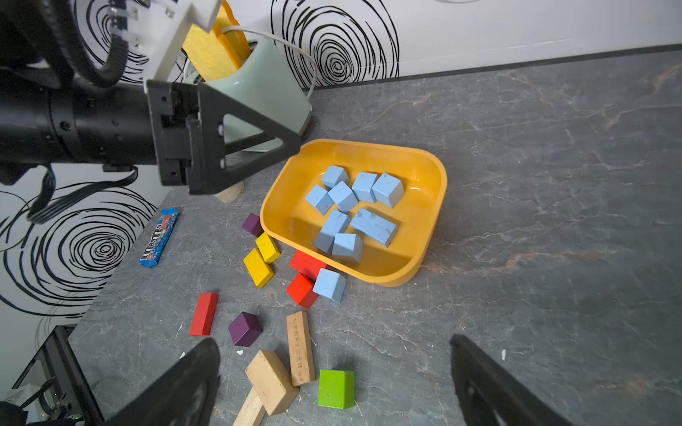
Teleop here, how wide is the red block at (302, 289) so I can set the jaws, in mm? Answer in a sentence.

From the image, the width of the red block at (302, 289) is estimated at 40 mm.

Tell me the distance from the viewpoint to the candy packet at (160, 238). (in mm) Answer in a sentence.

The camera is separated from the candy packet at (160, 238) by 544 mm.

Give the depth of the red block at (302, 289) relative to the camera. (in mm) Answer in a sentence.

The red block at (302, 289) is at a depth of 312 mm.

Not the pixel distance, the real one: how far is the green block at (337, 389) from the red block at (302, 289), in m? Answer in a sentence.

Measured in 3D, the distance from the green block at (337, 389) to the red block at (302, 289) is 0.11 m.

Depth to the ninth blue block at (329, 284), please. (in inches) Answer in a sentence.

Looking through the camera, the ninth blue block at (329, 284) is about 12 in away.

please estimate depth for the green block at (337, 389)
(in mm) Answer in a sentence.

The z-distance from the camera to the green block at (337, 389) is 243 mm.

